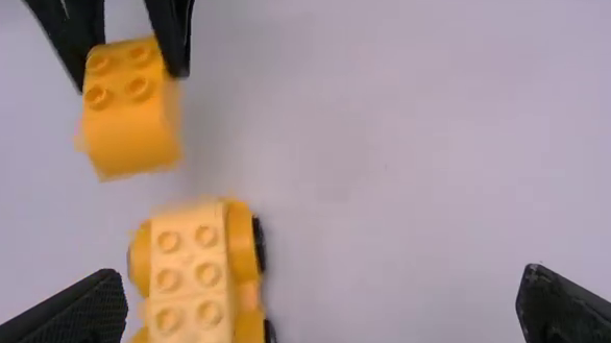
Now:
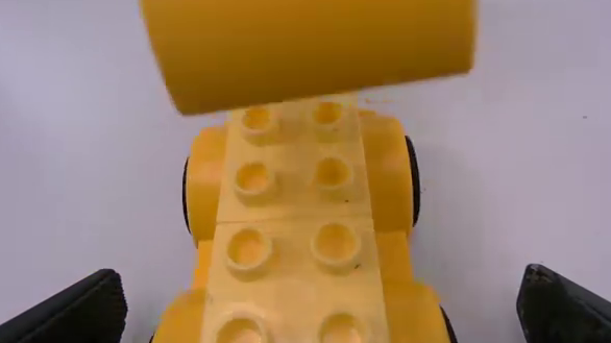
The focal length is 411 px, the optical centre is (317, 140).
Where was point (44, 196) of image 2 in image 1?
[33, 260]
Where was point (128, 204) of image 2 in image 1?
[93, 260]
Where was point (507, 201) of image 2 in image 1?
[328, 234]
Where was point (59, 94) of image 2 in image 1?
[21, 173]
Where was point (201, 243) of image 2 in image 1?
[144, 300]
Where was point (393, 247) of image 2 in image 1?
[245, 291]
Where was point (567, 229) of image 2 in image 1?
[359, 249]
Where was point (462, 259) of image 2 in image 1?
[298, 274]
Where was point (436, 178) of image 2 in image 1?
[288, 222]
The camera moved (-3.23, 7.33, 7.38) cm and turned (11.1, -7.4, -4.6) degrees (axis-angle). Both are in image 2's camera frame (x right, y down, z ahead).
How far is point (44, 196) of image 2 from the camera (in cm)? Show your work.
Same point in image 1: (33, 260)
Lens distortion: small
With the camera's turn undone = (33, 260) rotated by (-11.1, 7.4, 4.6) degrees = (78, 317)
Parallax in y = 317 - 196 = 121 px
Pixels from centre = 317 - 140 = 177 px
Depth = (focal length · move down - pixels from centre · move ahead) / parallax = (411 · 7.33 - 177 · 7.38) / 121 = (3012.63 - 1306.26) / 121 = 1706.37 / 121 = 14.1 cm
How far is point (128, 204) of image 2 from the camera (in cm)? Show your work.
Same point in image 1: (93, 260)
Lens distortion: small
With the camera's turn undone = (93, 260) rotated by (-11.1, 7.4, 4.6) degrees = (133, 325)
Parallax in y = 325 - 204 = 121 px
Pixels from centre = 325 - 140 = 185 px
Depth = (focal length · move down - pixels from centre · move ahead) / parallax = (411 · 7.33 - 185 · 7.38) / 121 = (3012.63 - 1365.3) / 121 = 1647.33 / 121 = 13.6 cm
